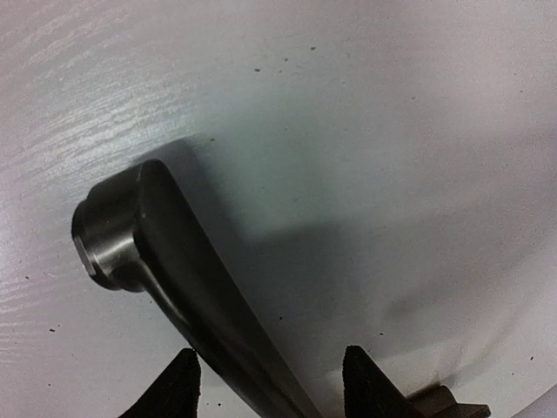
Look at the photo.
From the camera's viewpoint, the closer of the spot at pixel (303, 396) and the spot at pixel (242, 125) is the spot at pixel (242, 125).
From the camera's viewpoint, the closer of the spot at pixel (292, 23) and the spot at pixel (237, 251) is the spot at pixel (292, 23).
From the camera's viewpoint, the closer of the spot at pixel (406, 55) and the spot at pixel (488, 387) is the spot at pixel (406, 55).
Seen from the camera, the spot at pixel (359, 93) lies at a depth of 69 mm.
